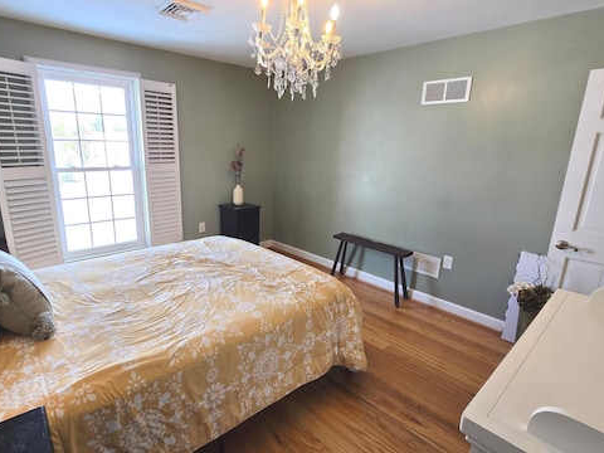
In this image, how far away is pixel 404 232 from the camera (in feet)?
10.8

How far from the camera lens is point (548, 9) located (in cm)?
222

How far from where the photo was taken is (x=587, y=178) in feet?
7.33

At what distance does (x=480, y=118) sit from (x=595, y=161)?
0.81m

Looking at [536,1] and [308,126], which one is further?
[308,126]

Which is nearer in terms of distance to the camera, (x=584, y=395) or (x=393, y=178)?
(x=584, y=395)

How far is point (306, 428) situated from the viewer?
173 centimetres

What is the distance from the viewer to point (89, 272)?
6.25 feet

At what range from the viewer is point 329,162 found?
3795 mm

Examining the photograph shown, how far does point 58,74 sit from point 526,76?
370 cm

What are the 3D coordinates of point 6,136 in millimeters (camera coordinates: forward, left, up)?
(2314, 2274, 692)

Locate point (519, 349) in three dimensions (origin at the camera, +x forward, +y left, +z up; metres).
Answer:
(1.08, -0.67, -0.38)

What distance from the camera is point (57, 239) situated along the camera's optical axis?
271cm

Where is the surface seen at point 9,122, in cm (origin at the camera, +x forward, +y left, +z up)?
(232, 226, 80)

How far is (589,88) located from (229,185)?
329cm

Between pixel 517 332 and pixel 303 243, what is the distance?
7.87ft

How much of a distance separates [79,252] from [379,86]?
3.32 m

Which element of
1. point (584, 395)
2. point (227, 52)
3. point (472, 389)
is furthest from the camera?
point (227, 52)

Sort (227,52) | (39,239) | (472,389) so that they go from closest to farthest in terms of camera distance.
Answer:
(472,389)
(39,239)
(227,52)

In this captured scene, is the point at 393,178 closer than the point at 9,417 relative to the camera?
No

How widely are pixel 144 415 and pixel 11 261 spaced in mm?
955

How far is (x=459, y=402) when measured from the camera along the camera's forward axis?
6.62 feet

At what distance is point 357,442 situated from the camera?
5.51 ft
